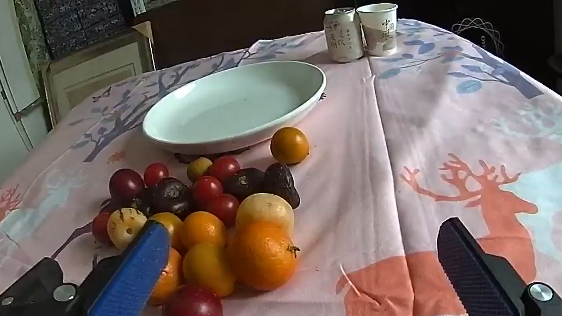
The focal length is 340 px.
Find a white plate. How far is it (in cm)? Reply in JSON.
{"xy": [231, 109], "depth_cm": 47.6}
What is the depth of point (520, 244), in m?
0.187
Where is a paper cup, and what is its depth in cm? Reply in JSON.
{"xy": [379, 16], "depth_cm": 53.2}
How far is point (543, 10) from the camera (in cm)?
116.5
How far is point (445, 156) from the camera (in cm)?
29.5
